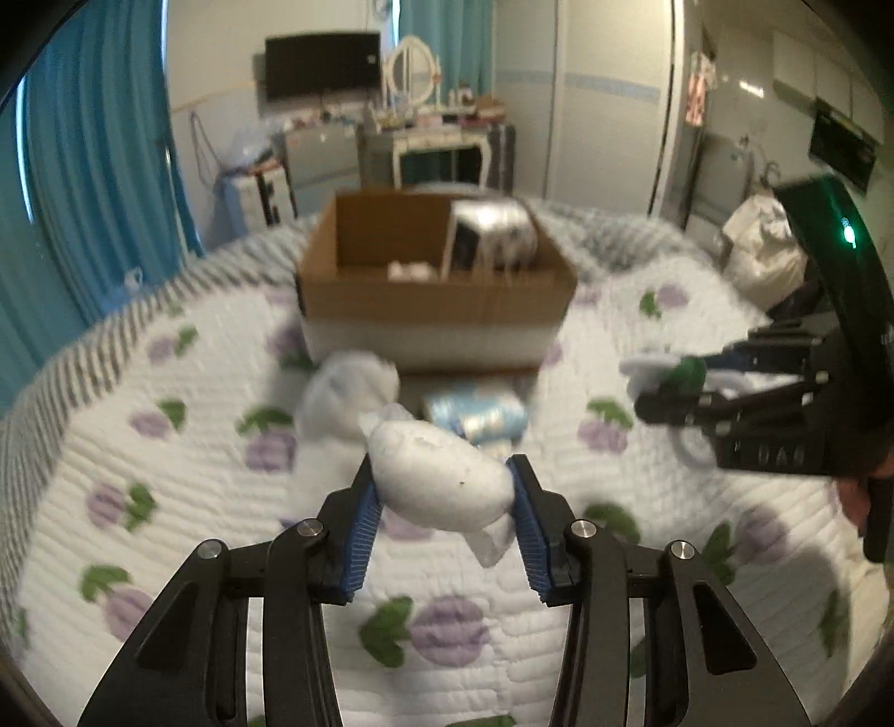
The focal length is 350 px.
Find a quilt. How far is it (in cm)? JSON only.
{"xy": [168, 504], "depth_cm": 18.9}
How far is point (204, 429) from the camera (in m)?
0.250
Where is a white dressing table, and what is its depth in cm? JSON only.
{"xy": [431, 140], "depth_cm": 169.3}
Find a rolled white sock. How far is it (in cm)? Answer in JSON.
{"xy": [442, 481], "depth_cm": 9.7}
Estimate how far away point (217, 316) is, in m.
0.329
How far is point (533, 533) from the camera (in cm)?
8.0
